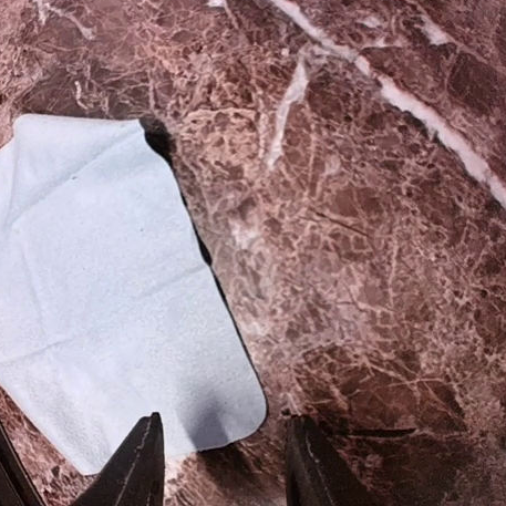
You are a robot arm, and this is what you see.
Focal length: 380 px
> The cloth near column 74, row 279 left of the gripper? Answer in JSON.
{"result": true}
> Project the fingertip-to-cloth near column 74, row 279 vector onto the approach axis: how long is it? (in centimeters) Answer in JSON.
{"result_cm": 4.1}
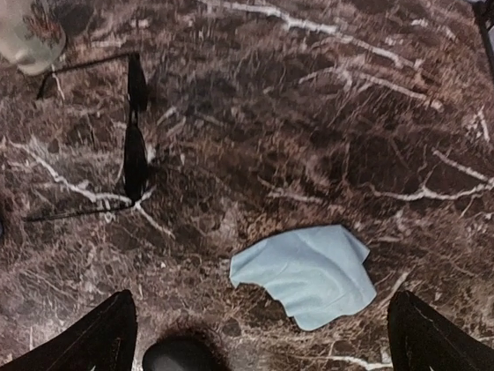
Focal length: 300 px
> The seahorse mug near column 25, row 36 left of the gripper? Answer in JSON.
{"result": true}
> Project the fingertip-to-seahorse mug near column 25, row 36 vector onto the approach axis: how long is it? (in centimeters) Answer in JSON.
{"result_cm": 20.0}
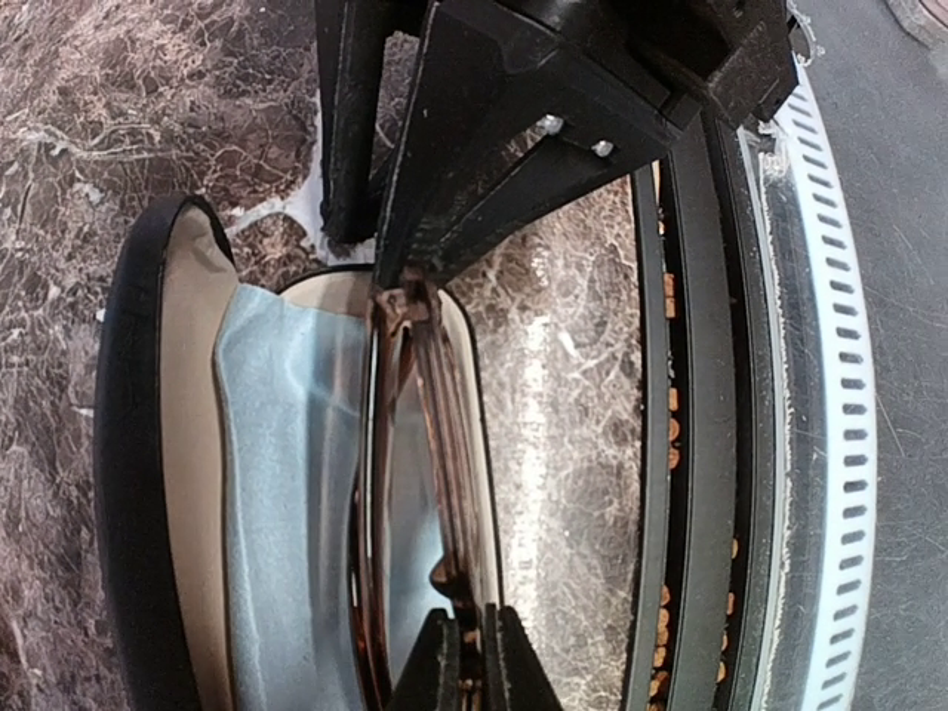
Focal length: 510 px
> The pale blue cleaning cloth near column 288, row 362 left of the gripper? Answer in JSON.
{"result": true}
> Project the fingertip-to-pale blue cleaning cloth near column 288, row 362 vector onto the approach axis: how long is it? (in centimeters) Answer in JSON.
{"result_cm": 5.2}
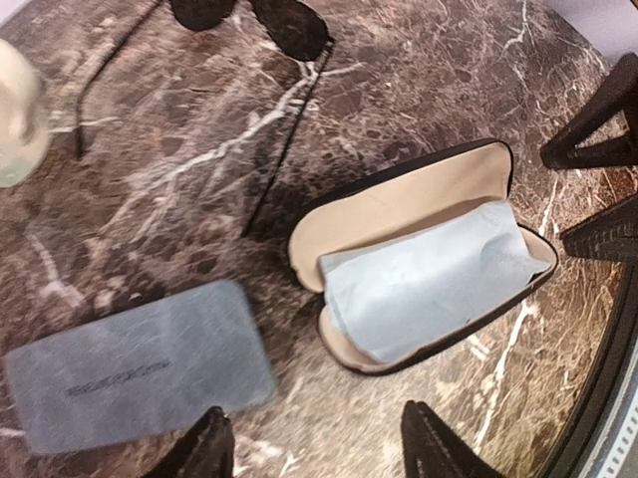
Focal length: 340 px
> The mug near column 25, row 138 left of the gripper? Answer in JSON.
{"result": true}
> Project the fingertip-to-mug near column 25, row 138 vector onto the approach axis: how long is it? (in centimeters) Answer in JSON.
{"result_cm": 12.2}
